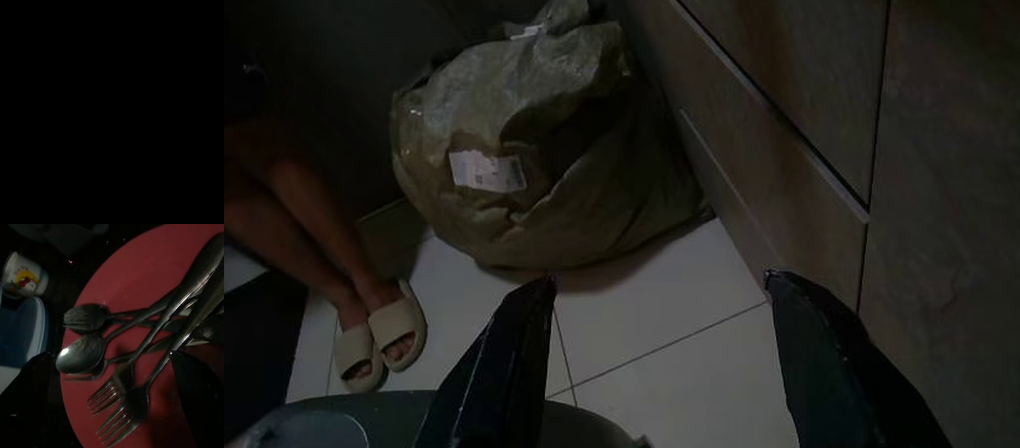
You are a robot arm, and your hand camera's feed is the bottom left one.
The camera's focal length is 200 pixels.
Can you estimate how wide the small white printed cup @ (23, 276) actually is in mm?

110 mm

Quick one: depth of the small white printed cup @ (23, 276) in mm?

413 mm

